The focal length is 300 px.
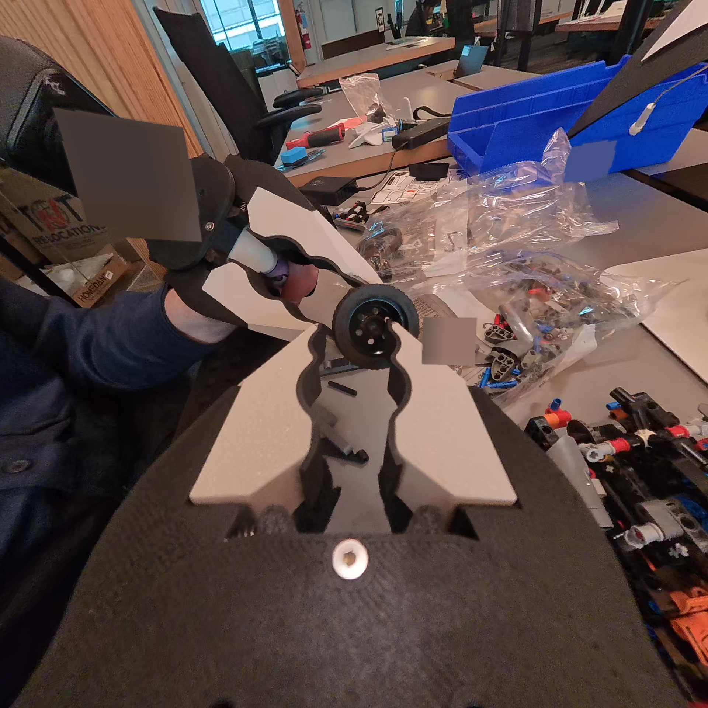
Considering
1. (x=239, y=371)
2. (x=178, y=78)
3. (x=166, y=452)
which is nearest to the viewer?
(x=166, y=452)

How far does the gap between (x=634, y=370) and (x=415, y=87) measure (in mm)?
1308

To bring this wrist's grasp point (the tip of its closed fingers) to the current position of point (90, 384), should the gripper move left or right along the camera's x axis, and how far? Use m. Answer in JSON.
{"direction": "left", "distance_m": 0.283}

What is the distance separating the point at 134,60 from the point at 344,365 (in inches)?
24.50

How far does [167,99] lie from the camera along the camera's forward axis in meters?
0.547

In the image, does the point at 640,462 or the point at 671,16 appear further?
the point at 671,16

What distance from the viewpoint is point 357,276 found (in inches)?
6.09

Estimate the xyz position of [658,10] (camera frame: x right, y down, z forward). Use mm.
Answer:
(1606, -1810, 1565)

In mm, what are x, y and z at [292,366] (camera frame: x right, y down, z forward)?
(-21, 4, 101)

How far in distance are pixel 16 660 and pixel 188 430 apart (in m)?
0.336

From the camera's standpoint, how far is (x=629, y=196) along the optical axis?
401 mm

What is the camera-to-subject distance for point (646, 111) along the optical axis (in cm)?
24.9

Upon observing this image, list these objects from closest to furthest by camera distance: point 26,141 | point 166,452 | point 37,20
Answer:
point 166,452 → point 26,141 → point 37,20

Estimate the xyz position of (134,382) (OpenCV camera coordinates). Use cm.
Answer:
(-24.4, 3.2, 33.0)

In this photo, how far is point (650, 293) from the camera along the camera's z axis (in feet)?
0.801

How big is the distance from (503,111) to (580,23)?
8.362 ft

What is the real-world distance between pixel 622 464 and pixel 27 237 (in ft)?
11.148

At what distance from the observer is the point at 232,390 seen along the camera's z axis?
3.61 inches

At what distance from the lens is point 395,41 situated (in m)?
1.946

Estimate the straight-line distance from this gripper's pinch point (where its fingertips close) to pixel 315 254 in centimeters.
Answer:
4.5

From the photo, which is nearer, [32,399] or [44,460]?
[44,460]

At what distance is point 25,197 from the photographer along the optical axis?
2019 mm

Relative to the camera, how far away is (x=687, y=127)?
40.5cm

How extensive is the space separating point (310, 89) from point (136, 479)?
5.655 ft

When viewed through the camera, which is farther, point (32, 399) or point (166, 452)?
point (32, 399)

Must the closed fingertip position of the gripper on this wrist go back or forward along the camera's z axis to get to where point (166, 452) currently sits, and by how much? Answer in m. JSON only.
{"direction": "back", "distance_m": 0.081}

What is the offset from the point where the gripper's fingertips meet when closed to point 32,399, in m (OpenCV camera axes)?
(-0.291, 0.056, 0.115)
